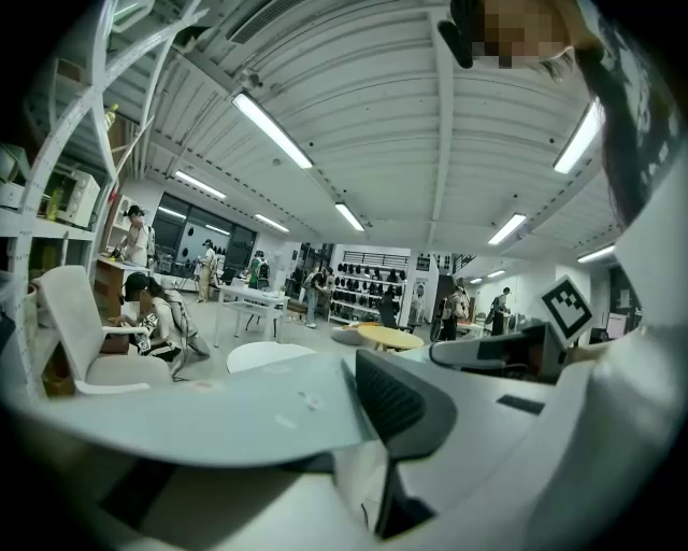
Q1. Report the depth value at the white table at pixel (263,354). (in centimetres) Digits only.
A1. 69.2

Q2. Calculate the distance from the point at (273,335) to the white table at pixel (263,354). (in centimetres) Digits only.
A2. 217.0

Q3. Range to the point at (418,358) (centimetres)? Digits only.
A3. 16.7

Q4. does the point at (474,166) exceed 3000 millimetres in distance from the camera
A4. no

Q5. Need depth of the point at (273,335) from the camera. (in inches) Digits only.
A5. 101.7

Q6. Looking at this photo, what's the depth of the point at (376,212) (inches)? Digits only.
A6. 139.3

